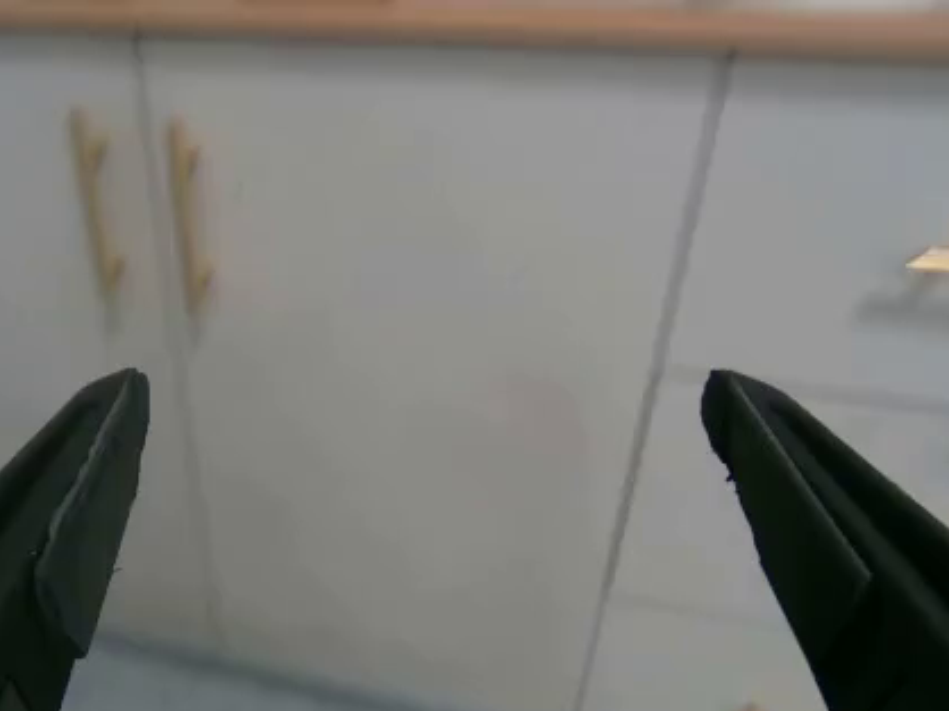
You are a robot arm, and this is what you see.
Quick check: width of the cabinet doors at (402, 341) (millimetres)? 409mm
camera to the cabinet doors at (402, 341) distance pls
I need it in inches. 25.2in
